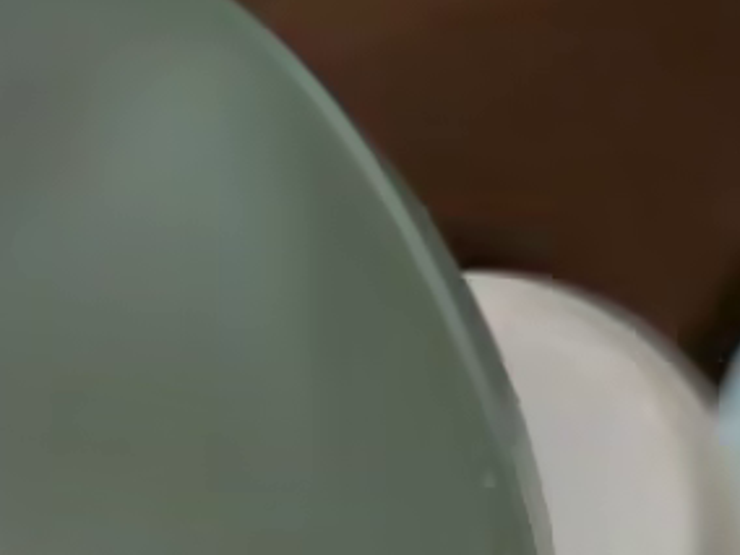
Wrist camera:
At what distance from the camera does the spot at pixel [509, 48] appear? 12.7 inches
does the spot at pixel [353, 69] sit closer to the lens than the spot at pixel [665, 394] does
(Y/N) N
What depth would a depth sensor at the camera report for the spot at pixel [574, 181]? 12.1 inches
What's the depth of the spot at pixel [694, 308] in this frame? 11.2 inches
The spot at pixel [587, 407] is less than 20 inches from camera, true? (Y/N) Y
Say how far the spot at pixel [694, 308] is from the spot at pixel [353, 69]. 6.3 inches
